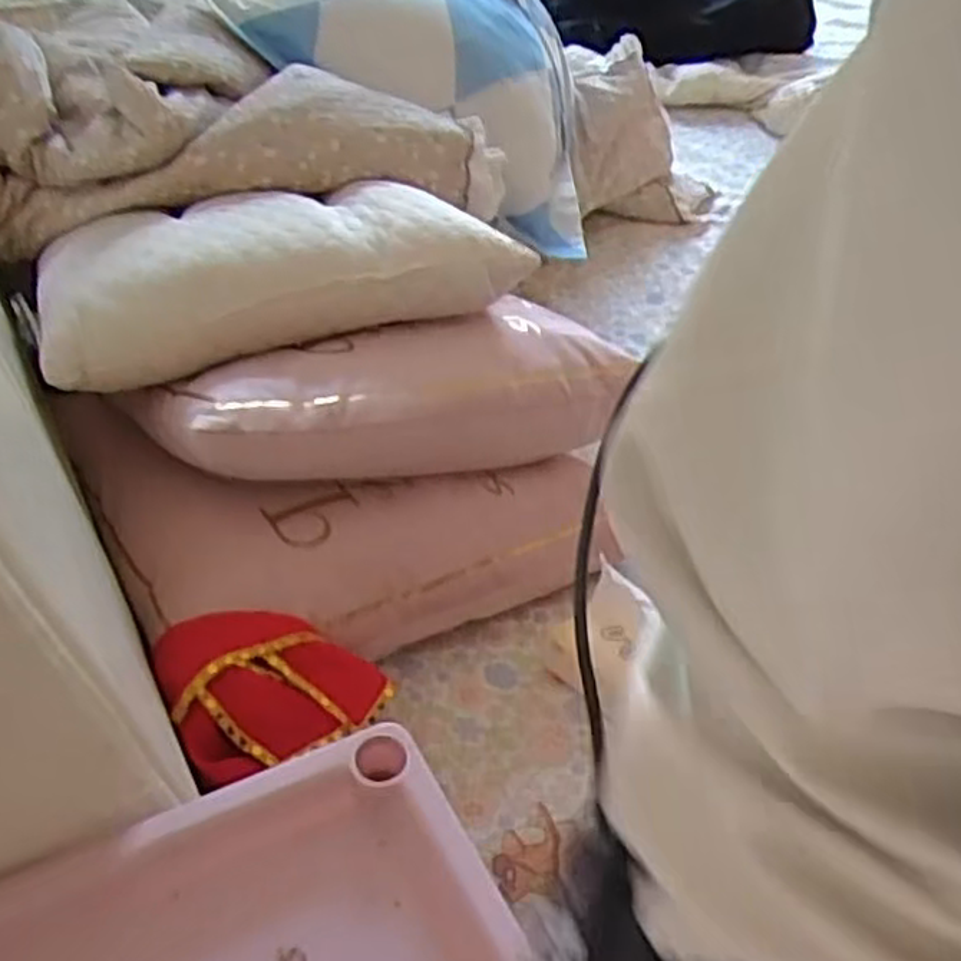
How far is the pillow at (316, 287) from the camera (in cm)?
75.0
